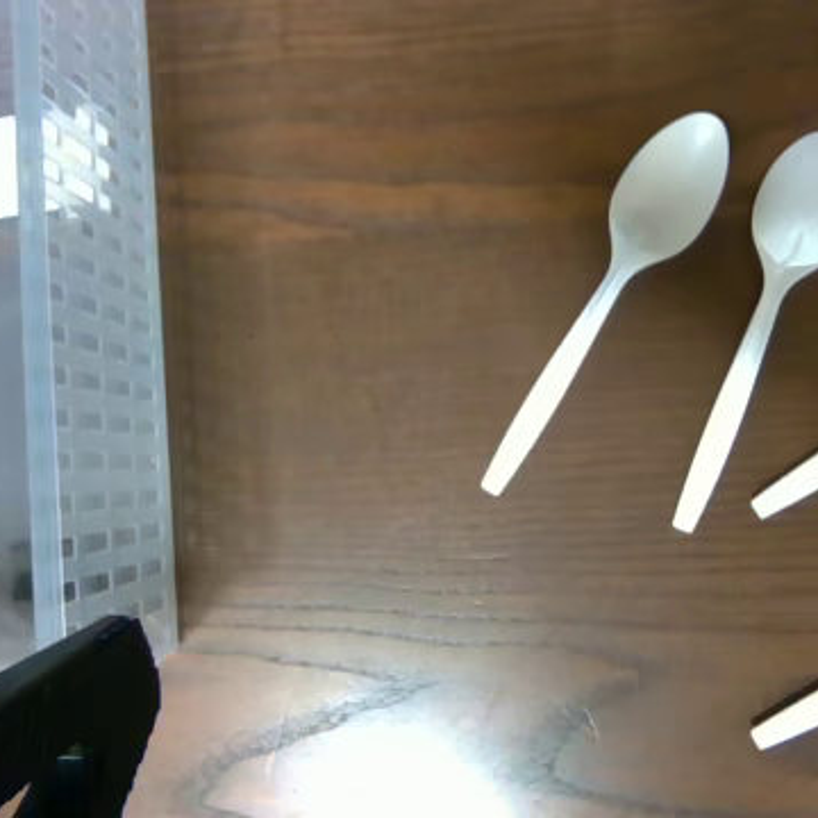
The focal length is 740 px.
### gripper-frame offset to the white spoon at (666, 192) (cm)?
6.8 cm right; 2.8 cm up; 22.2 cm forward.

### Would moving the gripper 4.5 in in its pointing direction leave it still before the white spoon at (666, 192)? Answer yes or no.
Yes.

